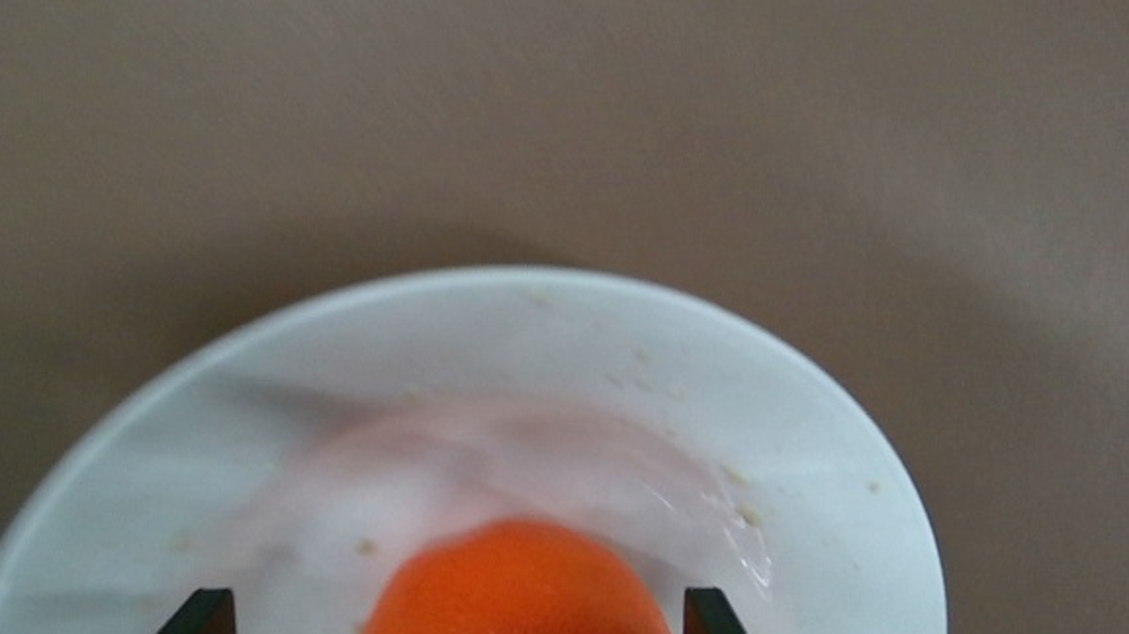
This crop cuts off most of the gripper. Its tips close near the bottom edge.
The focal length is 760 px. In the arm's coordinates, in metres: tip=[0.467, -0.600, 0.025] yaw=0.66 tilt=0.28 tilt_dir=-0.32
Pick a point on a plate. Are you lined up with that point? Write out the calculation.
Plate: pixel (462, 388)
Where the gripper would land: (461, 604)
Error right in the picture ≈ 0.005 m
Error up in the picture ≈ 0.043 m
Picture right, in the arm's axes = (cos(yaw), sin(yaw)) = (cos(0.66), sin(0.66)) = (0.790, 0.613)
Picture up, in the arm's axes = (-sin(yaw), cos(yaw)) = (-0.613, 0.790)
Move = error right · picture right + error up · picture up = 0.005 · (0.790, 0.613) + 0.043 · (-0.613, 0.790) = (-0.022, 0.037) m
Target = tip + move = (0.467, -0.600) + (-0.022, 0.037) = (0.445, -0.563) m
Distance to move = √((-0.022)² + 0.037²) = 0.043 m
Lined up (within 0.02 m)? 0.043 ≥ 0.02, so no
